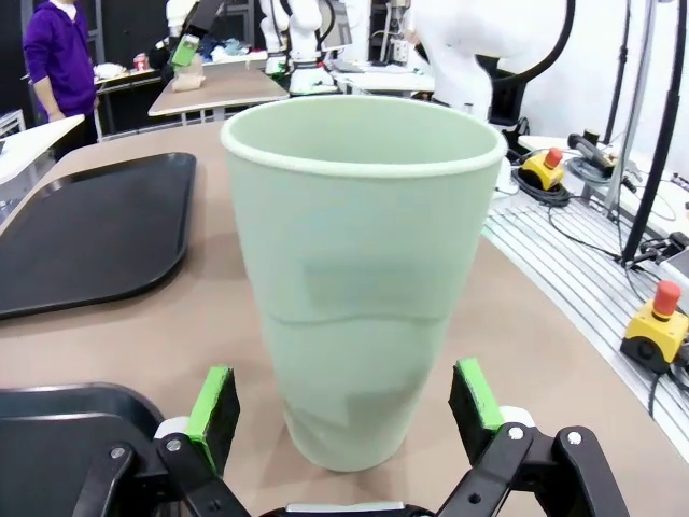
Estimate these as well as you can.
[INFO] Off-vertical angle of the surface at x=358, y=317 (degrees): 5
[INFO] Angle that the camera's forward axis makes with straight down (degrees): 56
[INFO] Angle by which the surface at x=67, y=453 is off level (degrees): 0
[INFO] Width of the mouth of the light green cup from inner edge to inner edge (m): 0.079
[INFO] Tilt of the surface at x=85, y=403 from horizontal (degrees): 42
